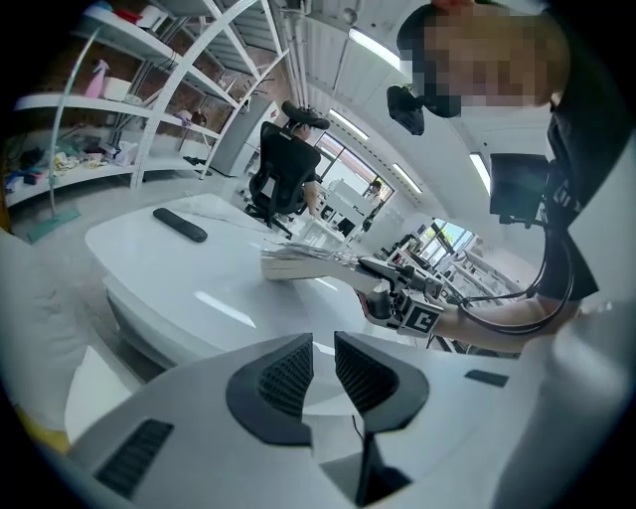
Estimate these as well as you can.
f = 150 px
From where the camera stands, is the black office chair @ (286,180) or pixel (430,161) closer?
The black office chair @ (286,180)

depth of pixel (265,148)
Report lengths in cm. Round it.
92 cm

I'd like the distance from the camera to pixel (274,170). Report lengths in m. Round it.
1.03 m

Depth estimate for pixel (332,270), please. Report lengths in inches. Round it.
11 in

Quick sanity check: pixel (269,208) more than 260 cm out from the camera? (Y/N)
N

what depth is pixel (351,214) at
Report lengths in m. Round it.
1.22 m

